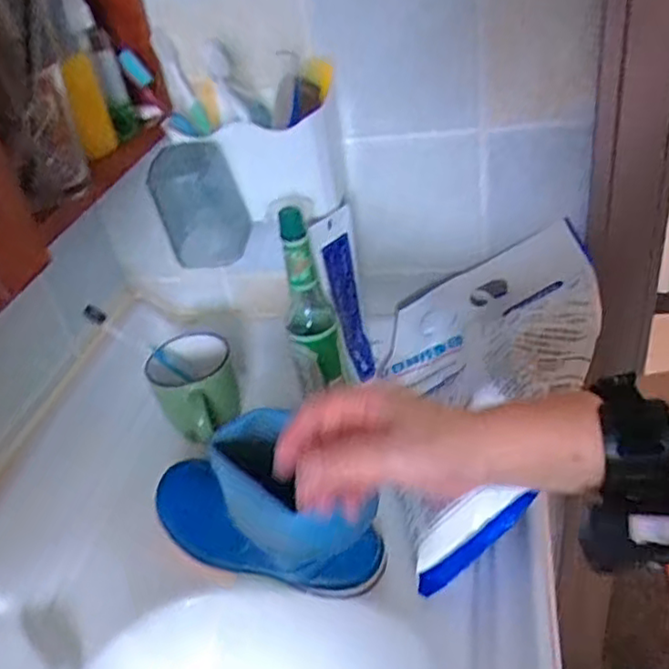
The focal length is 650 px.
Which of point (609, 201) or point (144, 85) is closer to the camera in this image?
point (144, 85)

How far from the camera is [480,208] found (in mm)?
671

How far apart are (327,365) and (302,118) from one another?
220mm

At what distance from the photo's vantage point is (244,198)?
603 mm

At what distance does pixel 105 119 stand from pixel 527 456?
0.436 metres

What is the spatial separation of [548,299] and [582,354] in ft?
0.229

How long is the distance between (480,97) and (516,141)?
0.218ft

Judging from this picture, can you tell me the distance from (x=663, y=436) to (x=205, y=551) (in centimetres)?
37.3

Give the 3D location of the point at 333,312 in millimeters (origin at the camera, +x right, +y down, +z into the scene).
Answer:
(-1, -21, 622)

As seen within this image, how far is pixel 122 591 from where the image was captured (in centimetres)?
61.7

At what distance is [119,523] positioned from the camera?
677 millimetres

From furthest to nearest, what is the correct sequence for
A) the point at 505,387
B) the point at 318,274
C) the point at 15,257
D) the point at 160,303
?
1. the point at 160,303
2. the point at 318,274
3. the point at 505,387
4. the point at 15,257

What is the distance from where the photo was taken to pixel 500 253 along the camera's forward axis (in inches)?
26.28

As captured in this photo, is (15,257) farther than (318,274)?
No

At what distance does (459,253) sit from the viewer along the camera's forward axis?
685 millimetres

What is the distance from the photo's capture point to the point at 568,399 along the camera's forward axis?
0.365 m

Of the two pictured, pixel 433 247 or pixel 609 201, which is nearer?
pixel 433 247

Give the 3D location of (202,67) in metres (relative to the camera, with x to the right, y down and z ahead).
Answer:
(-0.121, -0.246, 0.603)

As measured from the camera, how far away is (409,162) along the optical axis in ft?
2.078

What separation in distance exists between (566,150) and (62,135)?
0.461m

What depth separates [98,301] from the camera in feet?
2.618

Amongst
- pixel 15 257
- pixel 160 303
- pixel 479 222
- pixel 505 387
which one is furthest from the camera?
pixel 160 303

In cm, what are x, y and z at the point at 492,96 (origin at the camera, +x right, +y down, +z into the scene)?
(15.7, -23.6, 64.7)
